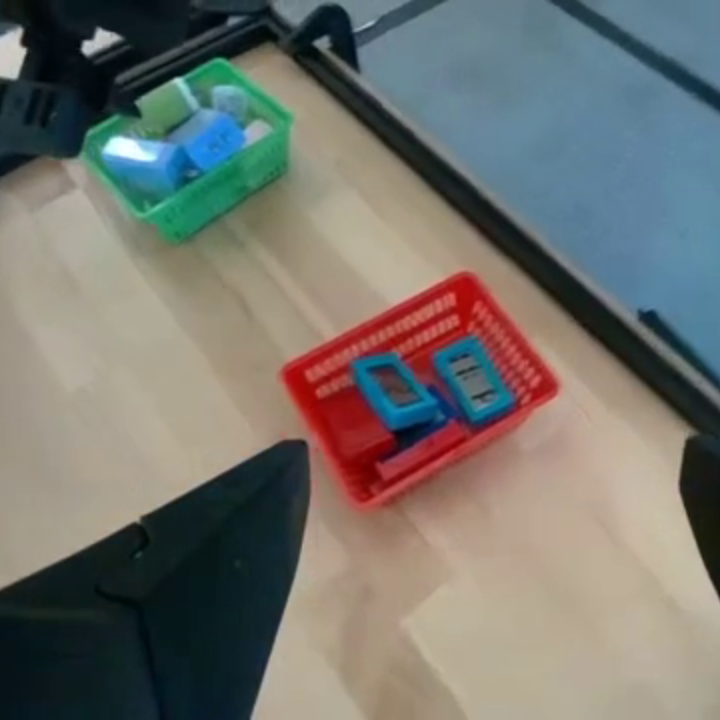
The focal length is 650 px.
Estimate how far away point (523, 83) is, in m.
1.84
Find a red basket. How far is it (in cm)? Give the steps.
Position in the image: (453, 311)
Edge pixels: (319, 443), (518, 330)
Apparent span = √((518 - 319)² + (443 - 330)²) = 229 px
Physical span ≈ 15.1 cm
Depth = focal length × physical span / apparent span = 650 × 15.1 / 229 = 42.9 cm
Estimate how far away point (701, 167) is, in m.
1.68
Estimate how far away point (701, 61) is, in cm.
187.4
